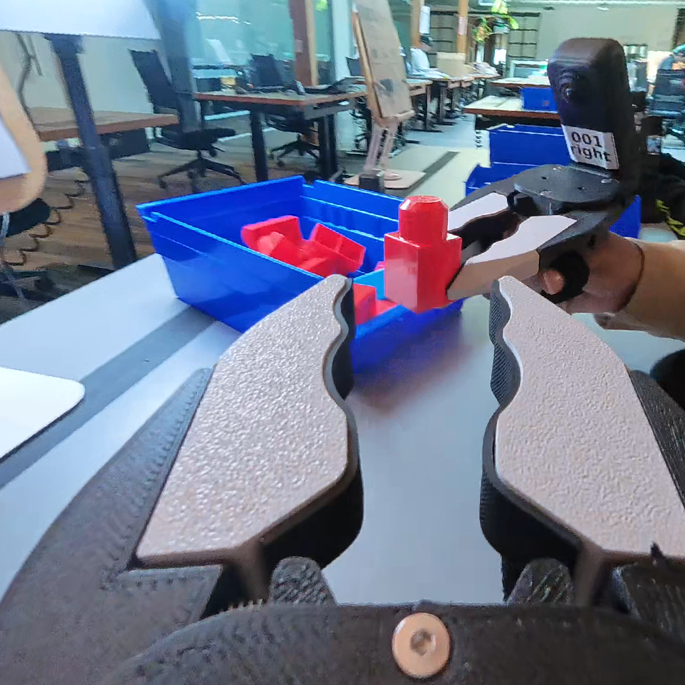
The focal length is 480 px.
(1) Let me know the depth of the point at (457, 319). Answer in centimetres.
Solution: 49.7cm
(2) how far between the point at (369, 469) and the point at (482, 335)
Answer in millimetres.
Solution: 205mm
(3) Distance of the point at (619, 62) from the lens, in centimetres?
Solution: 24.2cm
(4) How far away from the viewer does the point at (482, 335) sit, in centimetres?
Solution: 46.5cm
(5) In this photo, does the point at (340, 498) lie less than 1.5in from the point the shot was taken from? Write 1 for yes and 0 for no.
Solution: 0
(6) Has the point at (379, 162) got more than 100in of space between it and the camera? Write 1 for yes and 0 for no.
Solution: 0
